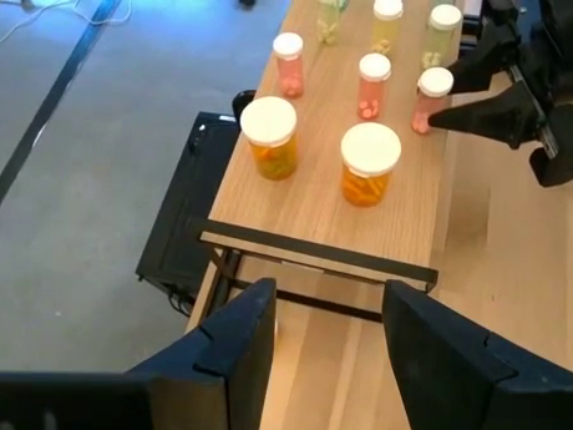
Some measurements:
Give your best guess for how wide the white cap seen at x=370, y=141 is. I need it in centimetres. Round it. ~5 cm
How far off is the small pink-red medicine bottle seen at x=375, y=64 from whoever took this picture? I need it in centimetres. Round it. ~36 cm
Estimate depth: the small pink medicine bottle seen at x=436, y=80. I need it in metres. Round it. ~0.35 m
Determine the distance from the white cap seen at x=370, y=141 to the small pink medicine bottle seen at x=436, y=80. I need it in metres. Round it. ~0.09 m
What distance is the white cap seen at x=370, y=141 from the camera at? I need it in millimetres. ~324 mm
